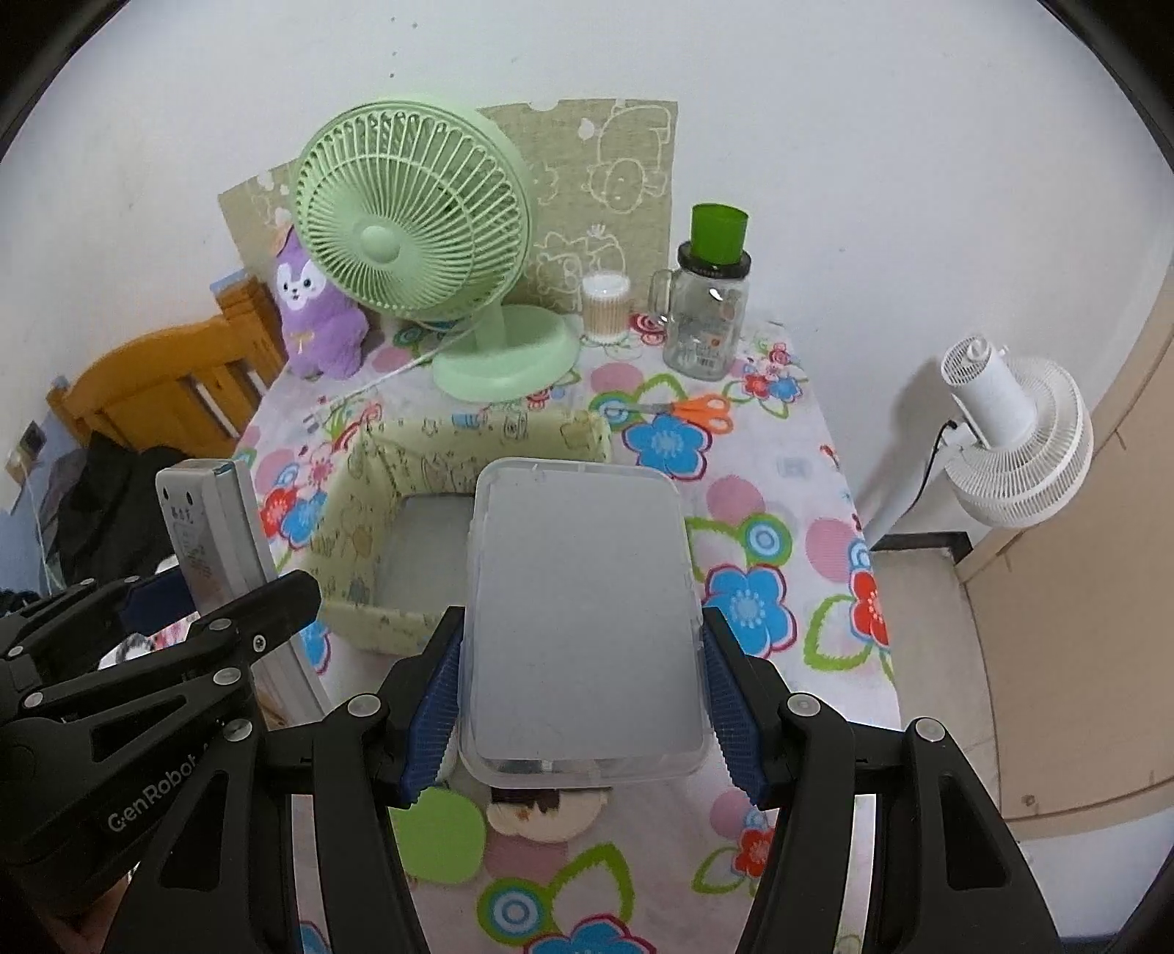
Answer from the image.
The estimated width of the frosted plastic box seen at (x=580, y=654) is 5.6 centimeters.
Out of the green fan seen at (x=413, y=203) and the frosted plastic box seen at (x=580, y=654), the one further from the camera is the green fan.
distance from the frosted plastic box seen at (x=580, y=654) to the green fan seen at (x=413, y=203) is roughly 30.8 centimeters
